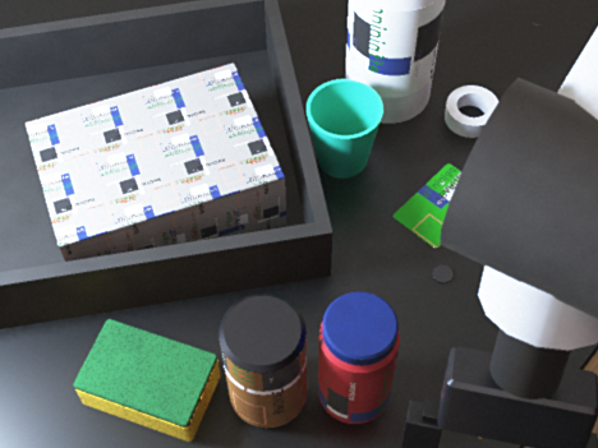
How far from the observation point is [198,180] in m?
0.82

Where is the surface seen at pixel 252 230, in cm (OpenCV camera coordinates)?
(-4.4, 0.6, 87.7)

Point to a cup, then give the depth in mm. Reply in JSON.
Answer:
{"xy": [344, 118], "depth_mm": 925}

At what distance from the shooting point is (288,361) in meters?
0.69

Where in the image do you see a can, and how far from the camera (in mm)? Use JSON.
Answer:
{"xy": [265, 359], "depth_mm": 686}

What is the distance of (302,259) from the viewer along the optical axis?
82.9 centimetres

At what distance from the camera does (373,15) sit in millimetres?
844

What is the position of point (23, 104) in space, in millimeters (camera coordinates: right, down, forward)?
(-289, -126, 977)

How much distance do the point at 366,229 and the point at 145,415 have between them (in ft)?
0.91

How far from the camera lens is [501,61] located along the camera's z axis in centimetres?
100.3

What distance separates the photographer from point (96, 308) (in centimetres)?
83.6

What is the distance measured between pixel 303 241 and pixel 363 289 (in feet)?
0.28

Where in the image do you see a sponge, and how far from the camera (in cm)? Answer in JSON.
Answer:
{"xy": [148, 379], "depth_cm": 76.6}

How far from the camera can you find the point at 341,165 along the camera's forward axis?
0.90 meters

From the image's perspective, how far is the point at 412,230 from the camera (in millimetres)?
889
